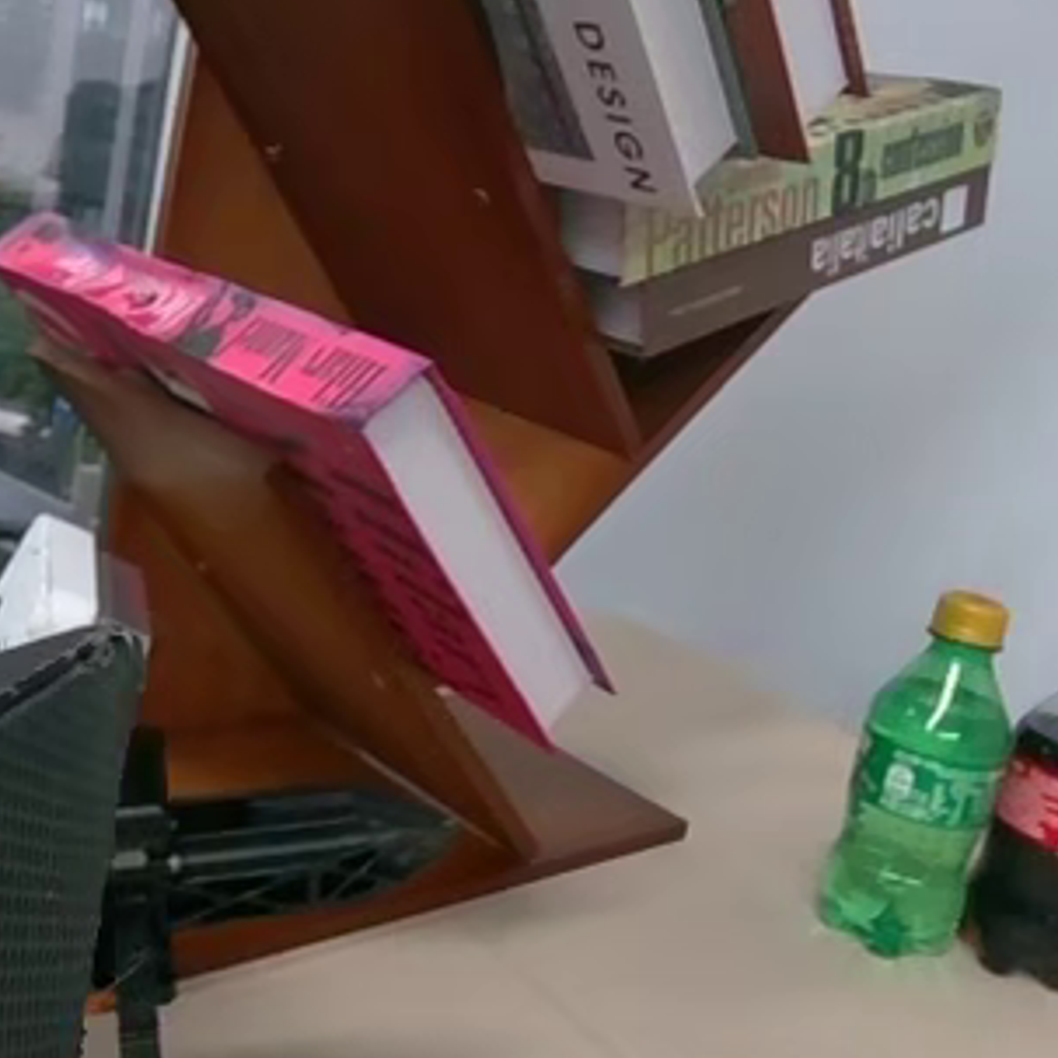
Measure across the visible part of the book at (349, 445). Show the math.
Physical span: about 20.9 cm
Opposite edges: (132, 250), (605, 675)
Apparent span = sqrt((605 - 132)^2 + (675 - 250)^2) = 636 px
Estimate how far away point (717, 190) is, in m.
0.485
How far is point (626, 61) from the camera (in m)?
0.388
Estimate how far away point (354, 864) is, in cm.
38.6
